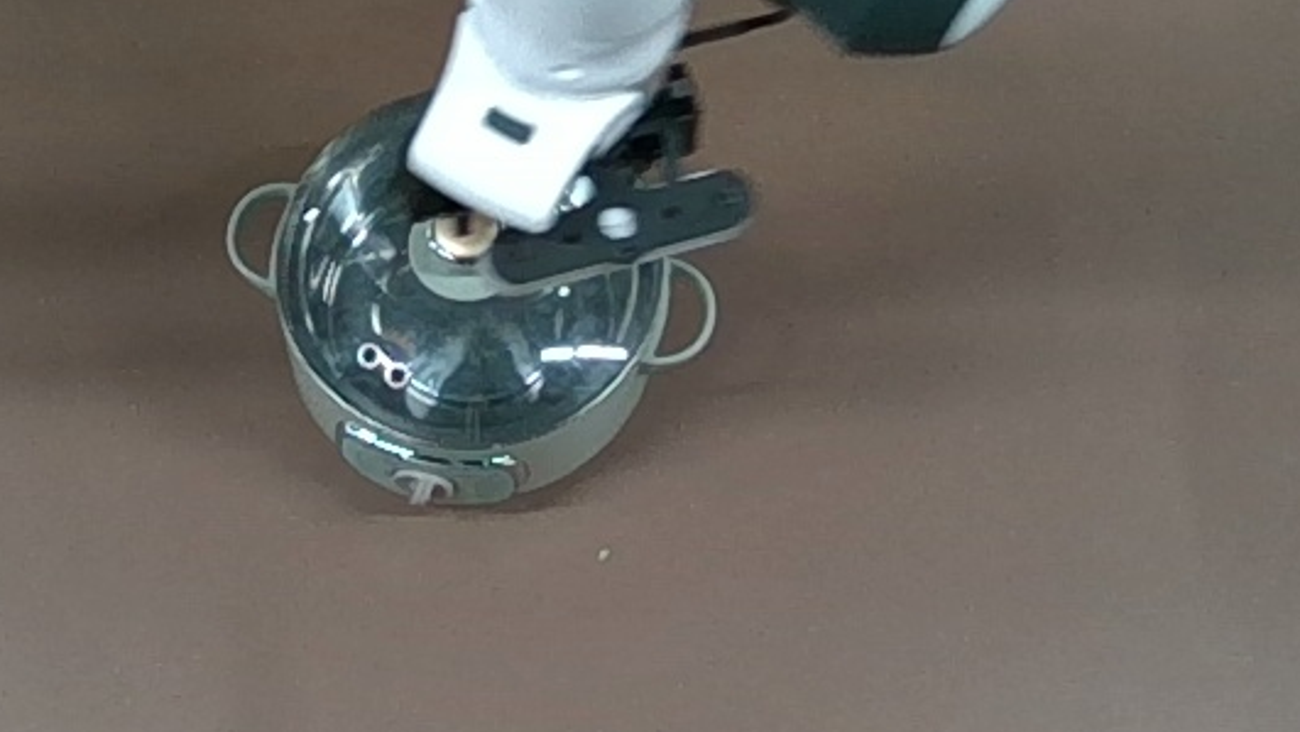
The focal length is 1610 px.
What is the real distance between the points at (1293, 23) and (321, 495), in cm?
79.4
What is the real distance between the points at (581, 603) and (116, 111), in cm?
49.4
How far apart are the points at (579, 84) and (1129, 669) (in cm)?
64.4
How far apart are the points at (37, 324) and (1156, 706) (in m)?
0.786
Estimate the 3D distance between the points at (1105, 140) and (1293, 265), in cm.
15.4
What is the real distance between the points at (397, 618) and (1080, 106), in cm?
61.5
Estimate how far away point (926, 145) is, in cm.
116.5
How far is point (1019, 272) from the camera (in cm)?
113.1
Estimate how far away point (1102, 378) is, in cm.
110.5
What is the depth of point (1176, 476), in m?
1.074
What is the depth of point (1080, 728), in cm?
102.4
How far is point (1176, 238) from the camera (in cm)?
113.6
